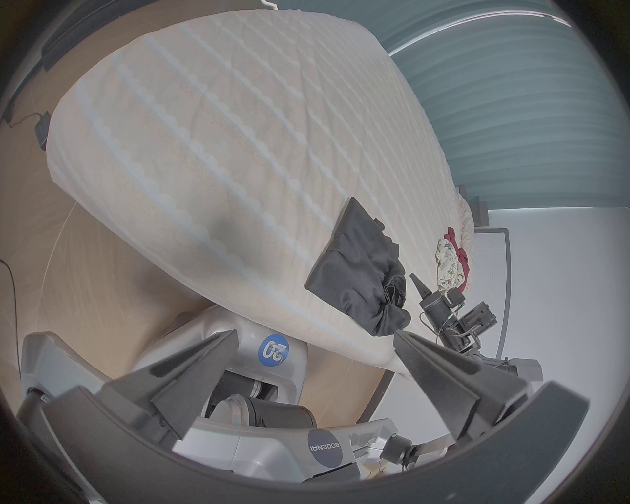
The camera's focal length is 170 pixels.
With the spot at pixel (274, 225) set to zero depth, the spot at pixel (341, 181) sits at 3.2 inches.
The spot at pixel (394, 144) is at a depth of 18.8 inches.
The nearer to the camera, of the spot at pixel (305, 195) and the spot at pixel (382, 183), is the spot at pixel (305, 195).
Checking the spot at pixel (355, 299) against the spot at pixel (408, 242), the farther from the camera turns out to be the spot at pixel (408, 242).
